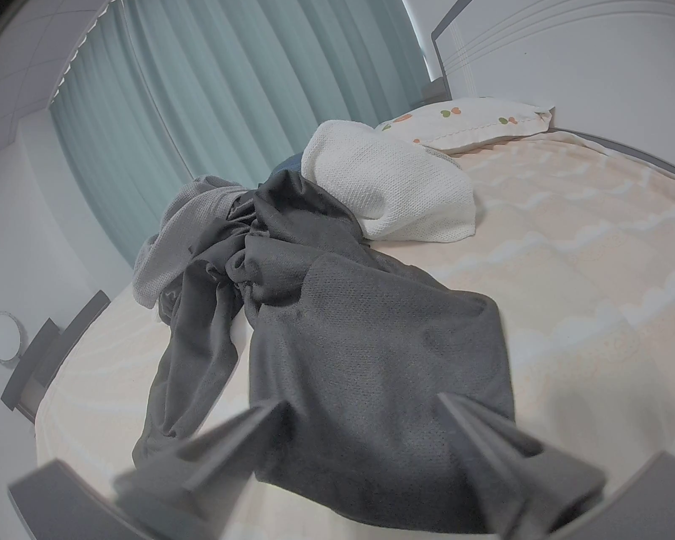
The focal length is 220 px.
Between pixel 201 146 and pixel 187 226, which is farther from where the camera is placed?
pixel 201 146

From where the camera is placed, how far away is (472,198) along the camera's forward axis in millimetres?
160

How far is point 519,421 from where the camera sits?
2.24 inches

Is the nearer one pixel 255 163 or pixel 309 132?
pixel 309 132

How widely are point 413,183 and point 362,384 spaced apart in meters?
0.148

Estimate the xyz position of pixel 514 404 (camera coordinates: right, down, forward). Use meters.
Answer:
(0.072, 0.054, 0.063)

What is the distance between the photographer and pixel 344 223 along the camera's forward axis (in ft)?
0.618

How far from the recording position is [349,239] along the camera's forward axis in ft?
0.543

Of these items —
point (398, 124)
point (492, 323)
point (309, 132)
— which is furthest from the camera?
point (309, 132)

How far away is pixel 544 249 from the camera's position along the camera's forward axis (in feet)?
0.389

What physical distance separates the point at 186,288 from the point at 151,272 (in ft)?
0.229

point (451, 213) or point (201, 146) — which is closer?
point (451, 213)

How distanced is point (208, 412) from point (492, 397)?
0.573 feet

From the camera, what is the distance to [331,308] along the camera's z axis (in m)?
0.124

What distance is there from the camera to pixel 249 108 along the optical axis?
1.163 metres

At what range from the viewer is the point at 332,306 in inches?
4.86

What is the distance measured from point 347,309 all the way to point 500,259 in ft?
0.377

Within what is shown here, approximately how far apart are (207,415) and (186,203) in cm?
26.5

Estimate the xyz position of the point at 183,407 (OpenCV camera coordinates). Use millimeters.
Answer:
(-119, 101, 128)

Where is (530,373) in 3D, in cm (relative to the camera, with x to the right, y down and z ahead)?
(8.5, 4.4, 6.9)

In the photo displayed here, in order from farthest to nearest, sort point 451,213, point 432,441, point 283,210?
point 283,210 → point 451,213 → point 432,441

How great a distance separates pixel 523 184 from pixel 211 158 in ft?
5.751

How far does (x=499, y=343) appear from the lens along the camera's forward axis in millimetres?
82
